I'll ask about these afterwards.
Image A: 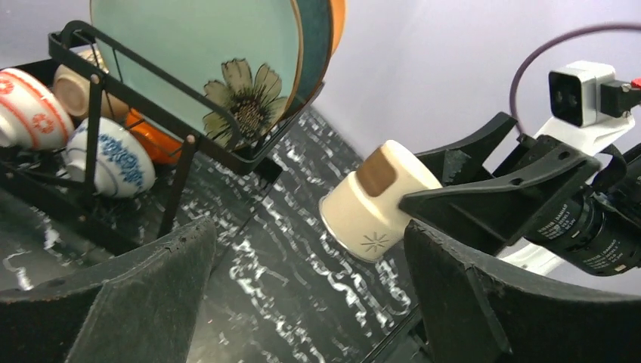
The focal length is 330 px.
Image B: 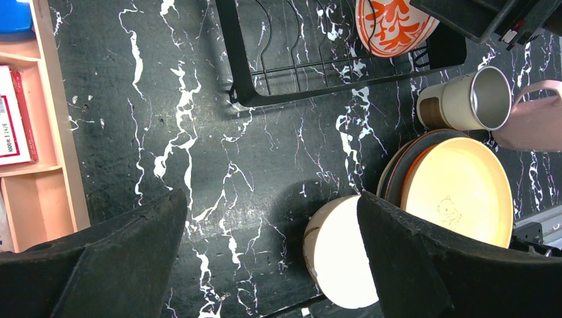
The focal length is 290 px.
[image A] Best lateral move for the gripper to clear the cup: right.
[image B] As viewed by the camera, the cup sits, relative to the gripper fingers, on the right.
